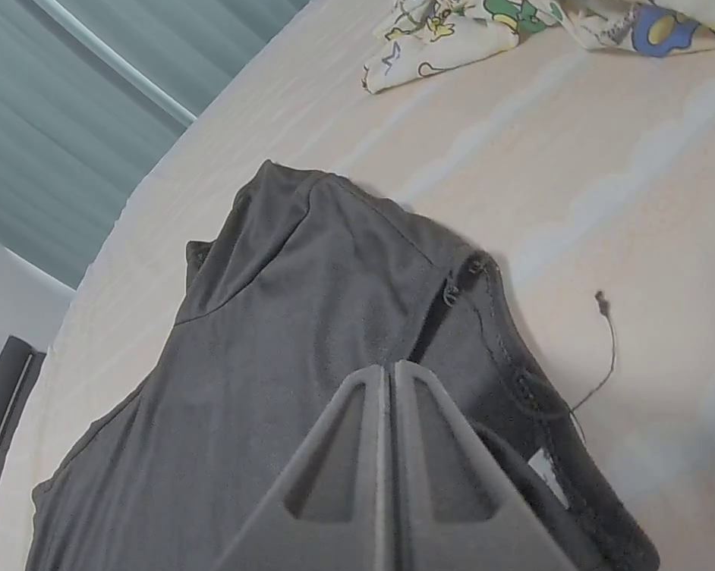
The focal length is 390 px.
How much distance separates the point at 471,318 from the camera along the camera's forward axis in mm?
138

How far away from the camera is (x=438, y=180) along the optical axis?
0.190m

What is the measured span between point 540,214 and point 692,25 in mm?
103

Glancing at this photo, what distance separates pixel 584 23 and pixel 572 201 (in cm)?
8.9

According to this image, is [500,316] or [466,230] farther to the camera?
[466,230]

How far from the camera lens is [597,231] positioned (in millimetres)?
120

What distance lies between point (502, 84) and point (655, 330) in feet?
0.492

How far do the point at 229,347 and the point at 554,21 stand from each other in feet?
0.909

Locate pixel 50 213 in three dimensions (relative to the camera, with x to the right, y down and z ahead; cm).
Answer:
(-166.5, -28.2, 181.1)

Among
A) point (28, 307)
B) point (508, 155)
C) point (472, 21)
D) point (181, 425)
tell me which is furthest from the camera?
point (28, 307)

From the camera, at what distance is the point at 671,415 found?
87 mm

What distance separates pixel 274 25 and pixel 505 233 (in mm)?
1478

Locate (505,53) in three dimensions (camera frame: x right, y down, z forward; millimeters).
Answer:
(88, -132, 193)

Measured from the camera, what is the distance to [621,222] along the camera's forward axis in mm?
115

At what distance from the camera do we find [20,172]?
1.594m

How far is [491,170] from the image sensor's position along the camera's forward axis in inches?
6.56

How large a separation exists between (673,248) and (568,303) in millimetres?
37

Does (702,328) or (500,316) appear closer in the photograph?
(702,328)

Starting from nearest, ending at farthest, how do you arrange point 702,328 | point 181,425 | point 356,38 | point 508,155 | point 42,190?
point 702,328 < point 508,155 < point 181,425 < point 356,38 < point 42,190

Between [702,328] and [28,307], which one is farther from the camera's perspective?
[28,307]

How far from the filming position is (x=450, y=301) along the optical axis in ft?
0.479

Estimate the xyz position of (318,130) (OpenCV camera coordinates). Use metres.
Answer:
(-0.037, -0.137, 0.335)

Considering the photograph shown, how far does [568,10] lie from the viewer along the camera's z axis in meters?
0.139
